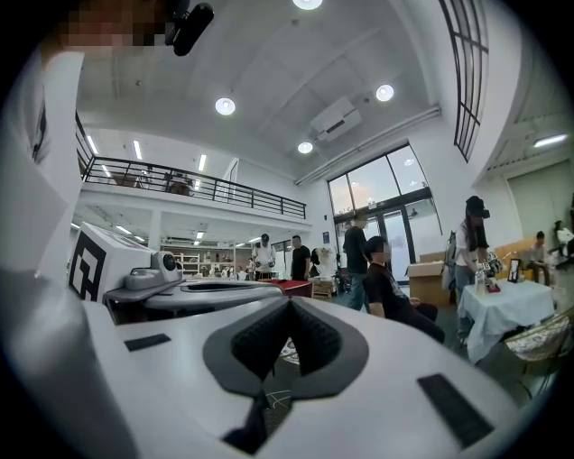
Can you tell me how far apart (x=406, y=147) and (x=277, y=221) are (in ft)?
16.566

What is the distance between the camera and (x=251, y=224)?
419.1 cm

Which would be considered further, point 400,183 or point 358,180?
point 358,180

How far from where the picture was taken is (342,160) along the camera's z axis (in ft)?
15.132

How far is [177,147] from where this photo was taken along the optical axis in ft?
12.677

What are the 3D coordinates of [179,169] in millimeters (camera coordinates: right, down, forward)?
(-3082, -1694, 3128)

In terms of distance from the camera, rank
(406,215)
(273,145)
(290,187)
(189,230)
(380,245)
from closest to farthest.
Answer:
(380,245)
(406,215)
(189,230)
(273,145)
(290,187)

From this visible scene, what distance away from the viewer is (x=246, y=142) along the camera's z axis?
14.725 ft

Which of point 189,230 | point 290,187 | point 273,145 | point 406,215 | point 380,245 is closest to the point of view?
point 380,245

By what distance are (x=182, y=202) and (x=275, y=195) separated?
313.4 cm

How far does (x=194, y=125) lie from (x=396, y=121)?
6.404 m

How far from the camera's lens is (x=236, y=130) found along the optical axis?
13.595 ft

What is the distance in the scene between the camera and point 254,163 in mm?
4796

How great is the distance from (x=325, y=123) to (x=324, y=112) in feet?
1.276

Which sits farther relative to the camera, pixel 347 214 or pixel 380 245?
pixel 347 214

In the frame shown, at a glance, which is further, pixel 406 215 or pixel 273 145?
pixel 273 145

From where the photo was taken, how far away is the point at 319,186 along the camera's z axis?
5665 mm

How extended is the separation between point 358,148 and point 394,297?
4.861 m

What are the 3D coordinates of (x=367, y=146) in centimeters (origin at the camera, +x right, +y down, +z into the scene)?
(275.3, -285.2, 382.2)

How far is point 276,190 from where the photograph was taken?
536.1 centimetres

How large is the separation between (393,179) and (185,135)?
6.826 meters

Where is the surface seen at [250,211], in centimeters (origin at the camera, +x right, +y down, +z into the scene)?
(-111.0, -54.7, 404.2)

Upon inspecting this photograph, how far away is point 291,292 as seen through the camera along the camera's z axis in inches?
73.28
